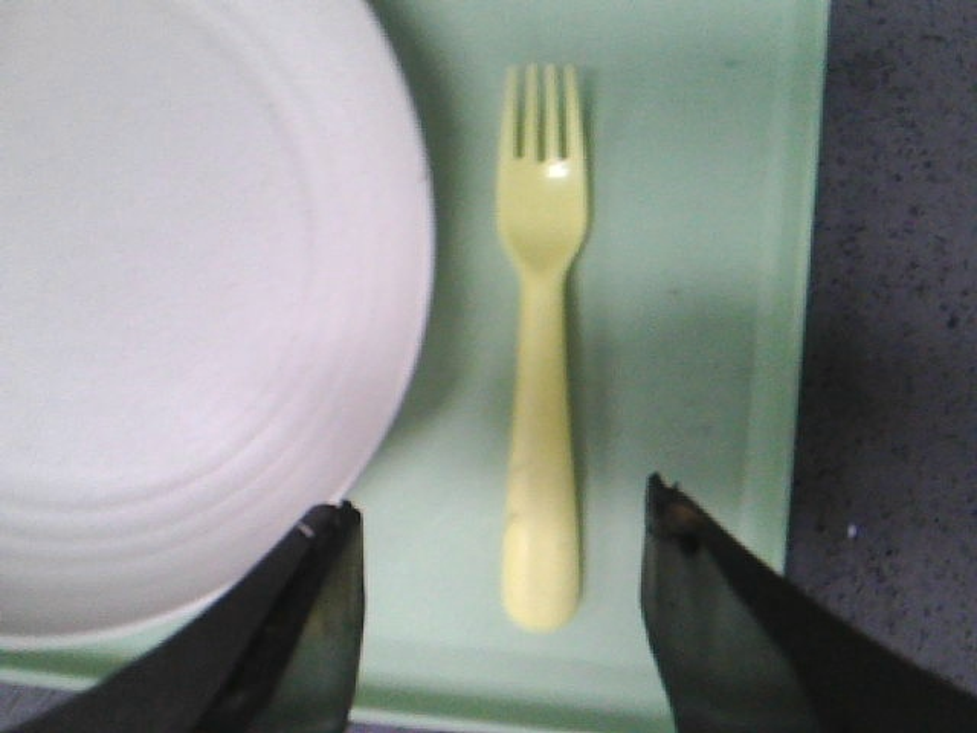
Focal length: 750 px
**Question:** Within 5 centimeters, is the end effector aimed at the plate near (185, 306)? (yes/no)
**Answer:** no

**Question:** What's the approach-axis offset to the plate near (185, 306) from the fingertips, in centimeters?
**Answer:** That'd be 10.9 centimeters.

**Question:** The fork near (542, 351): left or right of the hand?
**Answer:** For the fork near (542, 351), it's right.

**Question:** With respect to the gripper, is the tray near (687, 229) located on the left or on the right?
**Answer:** Going by the photo, right.

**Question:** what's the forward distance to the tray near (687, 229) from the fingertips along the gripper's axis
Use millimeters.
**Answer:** Estimated 112 millimeters.

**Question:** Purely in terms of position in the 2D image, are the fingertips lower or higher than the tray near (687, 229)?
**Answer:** In the 2D image, the fingertips appear lower than the tray near (687, 229).

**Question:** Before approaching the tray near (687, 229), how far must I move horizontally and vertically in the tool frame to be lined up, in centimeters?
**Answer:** It's 5.3 centimeters to the right and 2.8 centimeters up.

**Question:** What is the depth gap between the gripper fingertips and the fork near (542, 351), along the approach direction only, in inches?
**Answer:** Close to 3.8 inches.

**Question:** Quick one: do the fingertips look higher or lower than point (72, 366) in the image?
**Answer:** In the image, the fingertips appear lower than point (72, 366).

